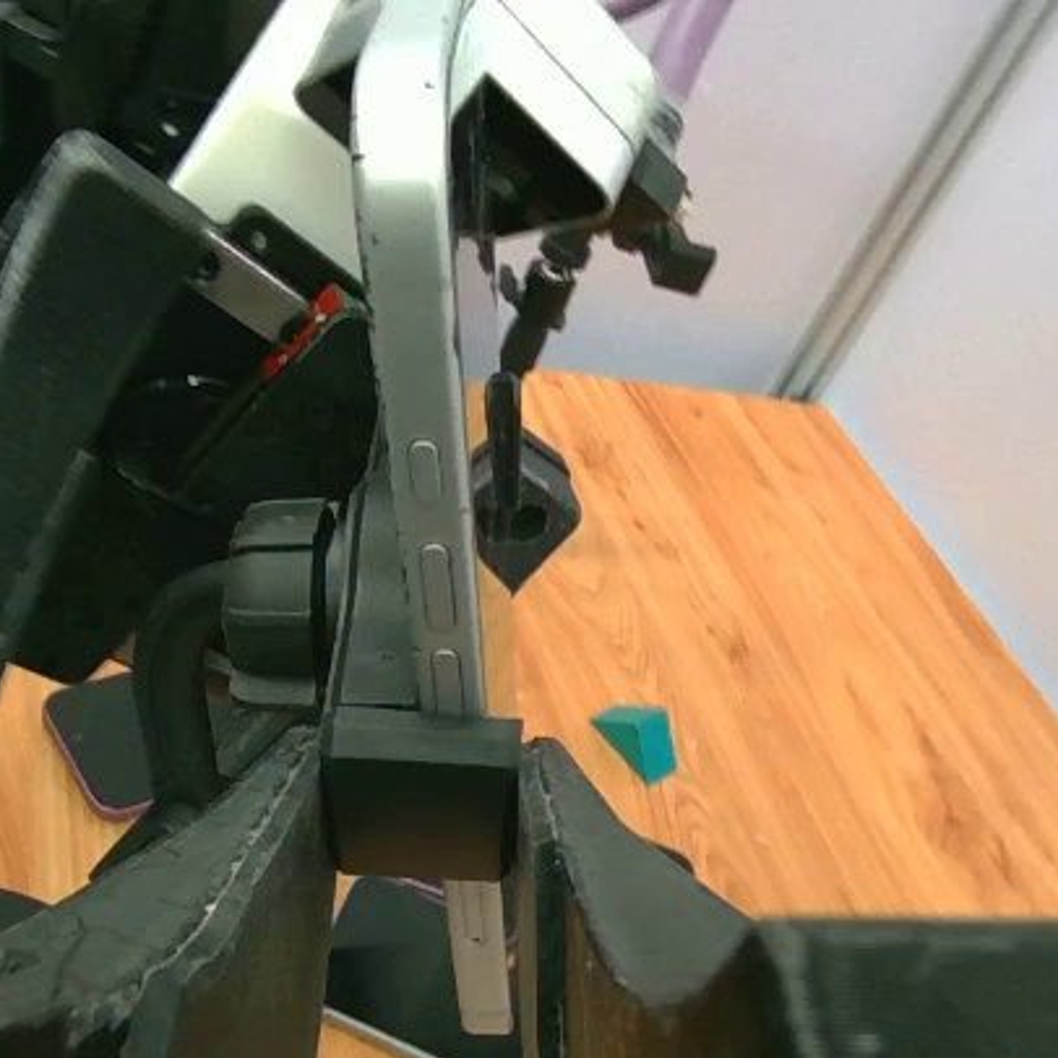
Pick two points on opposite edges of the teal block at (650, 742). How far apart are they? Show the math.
Actual size ≈ 4.4 cm
Edges: (619, 707), (674, 769)
Apparent size = √((674 - 619)² + (769 - 707)²) = 83 px
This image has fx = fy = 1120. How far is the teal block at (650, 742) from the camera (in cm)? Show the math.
Distance = focal length · actual size / apparent size = 1120 · 4.4 / 83 = 59.4 cm
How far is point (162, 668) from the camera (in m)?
0.173
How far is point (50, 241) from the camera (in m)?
0.153
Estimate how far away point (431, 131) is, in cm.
10.3
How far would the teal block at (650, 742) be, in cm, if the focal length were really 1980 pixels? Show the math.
Distance = focal length · actual size / apparent size = 1980 · 4.4 / 83 = 105.0 cm
